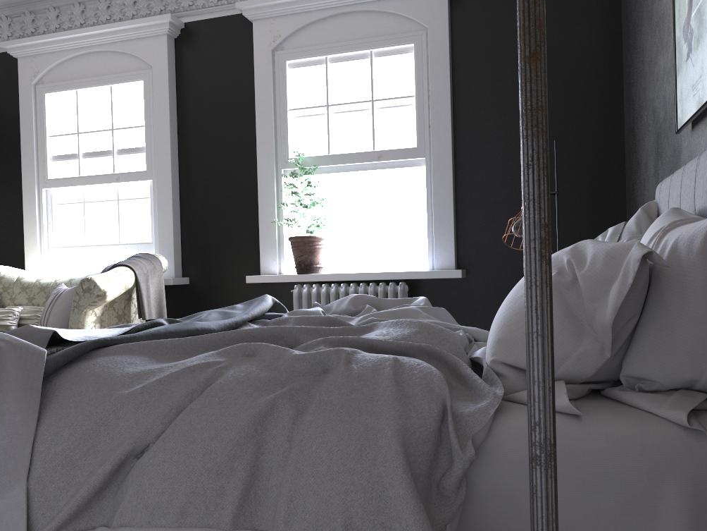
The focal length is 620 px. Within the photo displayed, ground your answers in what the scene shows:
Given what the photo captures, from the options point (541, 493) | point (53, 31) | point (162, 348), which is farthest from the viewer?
point (53, 31)

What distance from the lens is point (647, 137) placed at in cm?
403

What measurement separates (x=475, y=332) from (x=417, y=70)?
3630mm

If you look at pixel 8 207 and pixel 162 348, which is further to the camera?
pixel 8 207

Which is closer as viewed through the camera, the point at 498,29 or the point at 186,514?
the point at 186,514

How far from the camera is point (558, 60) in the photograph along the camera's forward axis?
5270 mm

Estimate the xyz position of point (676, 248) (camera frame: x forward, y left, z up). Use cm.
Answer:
(154, -80, 4)

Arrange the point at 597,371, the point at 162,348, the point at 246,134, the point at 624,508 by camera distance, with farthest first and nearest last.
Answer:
the point at 246,134 → the point at 162,348 → the point at 597,371 → the point at 624,508

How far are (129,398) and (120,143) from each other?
17.5 feet

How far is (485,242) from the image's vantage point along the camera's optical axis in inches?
214

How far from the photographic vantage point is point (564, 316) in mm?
1595

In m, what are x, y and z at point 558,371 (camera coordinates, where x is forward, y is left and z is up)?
(1.58, -0.52, -0.27)

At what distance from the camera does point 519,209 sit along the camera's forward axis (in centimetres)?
536

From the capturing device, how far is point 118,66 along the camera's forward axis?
21.1 feet

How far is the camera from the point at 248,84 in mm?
6109

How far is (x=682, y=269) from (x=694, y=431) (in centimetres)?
39

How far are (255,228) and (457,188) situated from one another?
198cm

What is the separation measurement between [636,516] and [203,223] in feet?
17.9

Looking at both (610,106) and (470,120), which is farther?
(470,120)

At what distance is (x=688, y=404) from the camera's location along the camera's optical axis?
138 cm

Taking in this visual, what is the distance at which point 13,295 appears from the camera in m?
6.06

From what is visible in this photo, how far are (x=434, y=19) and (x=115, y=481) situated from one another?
15.9 feet

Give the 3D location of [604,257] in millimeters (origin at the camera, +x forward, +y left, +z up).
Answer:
(1511, -608, 19)
